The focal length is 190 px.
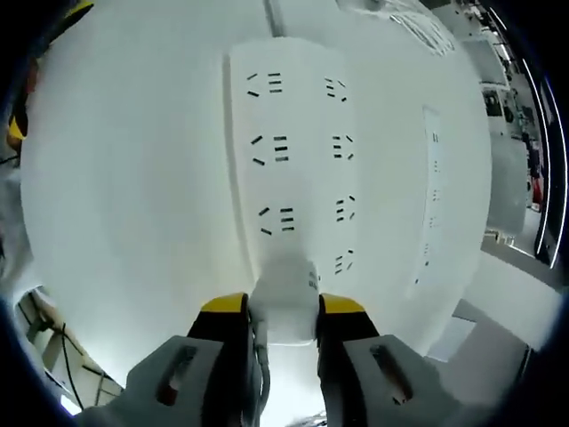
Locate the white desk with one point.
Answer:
[116,178]

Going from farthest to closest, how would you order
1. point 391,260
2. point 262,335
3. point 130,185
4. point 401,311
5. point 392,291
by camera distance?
point 401,311, point 392,291, point 391,260, point 130,185, point 262,335

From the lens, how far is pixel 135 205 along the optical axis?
11.7 centimetres

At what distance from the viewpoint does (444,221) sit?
9.49 inches

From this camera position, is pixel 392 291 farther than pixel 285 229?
Yes

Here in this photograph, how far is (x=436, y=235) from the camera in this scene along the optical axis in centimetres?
23.9

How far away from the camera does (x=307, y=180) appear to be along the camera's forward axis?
11.7 centimetres

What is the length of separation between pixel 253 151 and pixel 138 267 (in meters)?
0.144

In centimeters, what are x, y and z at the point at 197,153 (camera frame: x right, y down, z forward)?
(-6.4, -4.4, 12.3)

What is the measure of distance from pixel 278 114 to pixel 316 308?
0.370 feet

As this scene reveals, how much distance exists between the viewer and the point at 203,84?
11.0cm

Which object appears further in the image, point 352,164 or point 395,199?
point 395,199

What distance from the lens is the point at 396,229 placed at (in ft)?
0.649

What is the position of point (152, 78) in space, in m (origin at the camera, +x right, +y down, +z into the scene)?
(-0.108, -0.110, 0.094)

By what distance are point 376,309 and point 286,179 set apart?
0.244m

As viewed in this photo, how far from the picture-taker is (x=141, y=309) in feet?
0.442

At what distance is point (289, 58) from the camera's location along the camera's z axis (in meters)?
0.094

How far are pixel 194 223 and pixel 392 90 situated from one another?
0.810 ft
